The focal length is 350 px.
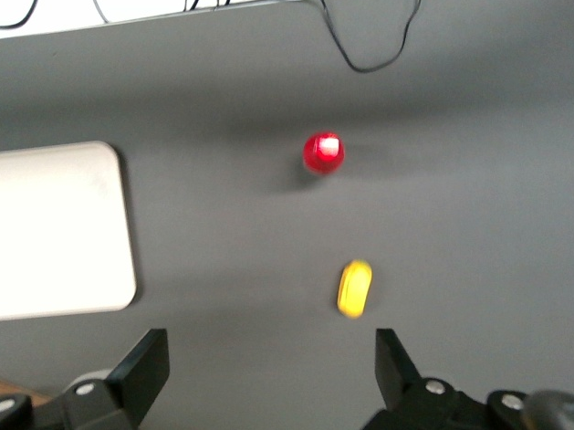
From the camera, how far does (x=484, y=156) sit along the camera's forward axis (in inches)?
21.05

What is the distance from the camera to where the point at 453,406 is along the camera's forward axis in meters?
0.088

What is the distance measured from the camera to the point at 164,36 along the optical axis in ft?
1.763

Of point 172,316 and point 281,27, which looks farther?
point 172,316

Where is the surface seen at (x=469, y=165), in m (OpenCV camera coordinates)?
(0.281, -0.076, 0.537)

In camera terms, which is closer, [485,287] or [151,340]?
[151,340]

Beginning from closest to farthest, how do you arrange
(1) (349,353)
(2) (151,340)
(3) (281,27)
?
(2) (151,340)
(3) (281,27)
(1) (349,353)

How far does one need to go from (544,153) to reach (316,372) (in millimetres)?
496

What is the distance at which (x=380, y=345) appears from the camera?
131 mm

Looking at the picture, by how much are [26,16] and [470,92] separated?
27.29 inches

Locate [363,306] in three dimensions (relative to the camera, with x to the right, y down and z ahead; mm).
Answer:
(116, 138, 530)

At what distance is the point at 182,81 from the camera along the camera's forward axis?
0.542 metres

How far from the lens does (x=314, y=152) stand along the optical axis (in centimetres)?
37.9

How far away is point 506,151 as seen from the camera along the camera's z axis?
1.748ft

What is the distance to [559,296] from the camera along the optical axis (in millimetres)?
549

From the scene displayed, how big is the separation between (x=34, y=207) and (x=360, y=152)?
0.530 meters

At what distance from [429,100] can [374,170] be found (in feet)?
0.437

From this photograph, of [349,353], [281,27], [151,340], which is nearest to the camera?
[151,340]

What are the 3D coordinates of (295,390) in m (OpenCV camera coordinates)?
(0.014, 0.290, 0.578)

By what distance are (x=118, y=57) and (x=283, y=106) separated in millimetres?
268

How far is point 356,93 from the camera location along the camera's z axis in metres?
0.534

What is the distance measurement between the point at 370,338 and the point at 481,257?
0.217 m
